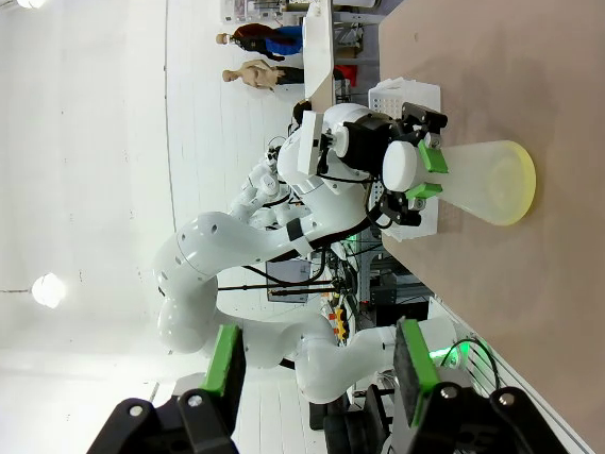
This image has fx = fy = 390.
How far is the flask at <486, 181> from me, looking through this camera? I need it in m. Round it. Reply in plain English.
The depth of the flask at <486, 181> is 0.37 meters.

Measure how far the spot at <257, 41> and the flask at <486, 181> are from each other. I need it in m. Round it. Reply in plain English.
The spot at <257, 41> and the flask at <486, 181> sit about 3.10 meters from each other.

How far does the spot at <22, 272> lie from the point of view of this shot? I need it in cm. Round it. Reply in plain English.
The estimated depth of the spot at <22, 272> from the camera is 357 centimeters.

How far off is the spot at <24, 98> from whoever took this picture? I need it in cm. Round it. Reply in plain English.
The spot at <24, 98> has a depth from the camera of 314 centimeters.

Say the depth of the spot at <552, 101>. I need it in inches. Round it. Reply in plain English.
Measured from the camera, the spot at <552, 101> is 13 inches away.

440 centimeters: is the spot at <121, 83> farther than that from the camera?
No

